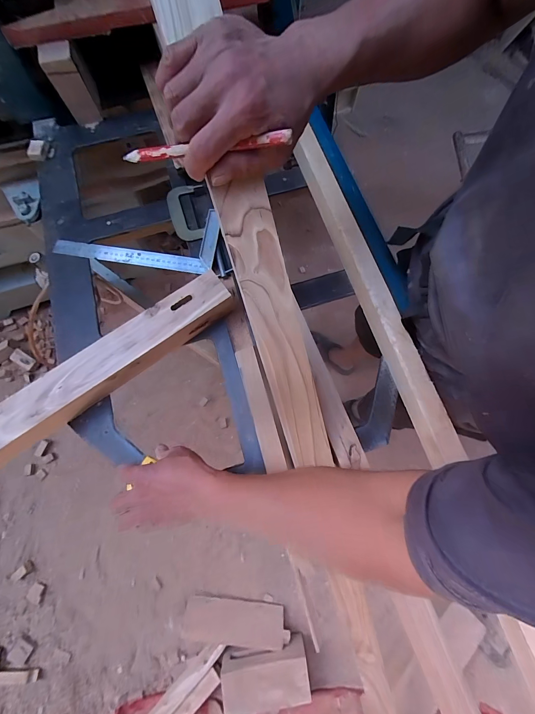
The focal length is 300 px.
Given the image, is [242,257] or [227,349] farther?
[227,349]

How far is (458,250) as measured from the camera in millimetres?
299

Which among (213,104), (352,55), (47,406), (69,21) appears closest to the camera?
(213,104)

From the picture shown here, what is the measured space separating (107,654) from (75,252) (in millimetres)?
1364

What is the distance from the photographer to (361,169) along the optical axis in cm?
148.9

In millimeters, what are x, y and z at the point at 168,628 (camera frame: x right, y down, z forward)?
(-324, 876, 1085)

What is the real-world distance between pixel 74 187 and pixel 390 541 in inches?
29.58

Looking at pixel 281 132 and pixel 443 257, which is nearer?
pixel 281 132

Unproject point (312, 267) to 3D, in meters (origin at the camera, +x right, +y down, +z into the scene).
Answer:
(0.222, -0.443, 1.446)

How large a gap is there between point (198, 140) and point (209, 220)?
0.353 meters

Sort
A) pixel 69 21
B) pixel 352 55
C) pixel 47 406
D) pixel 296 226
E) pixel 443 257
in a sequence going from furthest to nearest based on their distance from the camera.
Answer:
pixel 296 226, pixel 69 21, pixel 47 406, pixel 443 257, pixel 352 55

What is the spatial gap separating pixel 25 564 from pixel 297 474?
1387mm

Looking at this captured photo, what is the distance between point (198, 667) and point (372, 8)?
159.1 cm

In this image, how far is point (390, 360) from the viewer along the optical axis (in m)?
0.478

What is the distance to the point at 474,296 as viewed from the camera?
28.5cm

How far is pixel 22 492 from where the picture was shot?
4.026 feet

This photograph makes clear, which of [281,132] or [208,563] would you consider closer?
[281,132]

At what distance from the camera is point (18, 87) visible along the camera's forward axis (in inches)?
21.71

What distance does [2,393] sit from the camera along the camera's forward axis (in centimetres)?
130.1

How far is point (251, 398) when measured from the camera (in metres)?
0.487

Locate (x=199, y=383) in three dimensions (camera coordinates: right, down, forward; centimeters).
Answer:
(-29.1, 10.5, 133.3)

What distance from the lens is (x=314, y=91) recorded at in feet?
0.771
